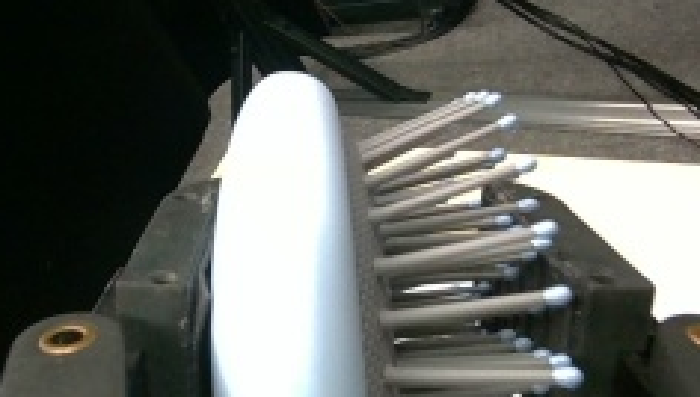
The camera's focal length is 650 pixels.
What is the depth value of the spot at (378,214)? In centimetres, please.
~9.4 cm

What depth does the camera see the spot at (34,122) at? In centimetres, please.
~122.7 cm

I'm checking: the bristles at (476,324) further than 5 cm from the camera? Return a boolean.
true

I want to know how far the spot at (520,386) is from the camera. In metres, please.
~0.079 m

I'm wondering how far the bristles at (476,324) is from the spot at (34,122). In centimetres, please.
~131.9 cm

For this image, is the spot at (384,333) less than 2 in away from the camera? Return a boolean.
false

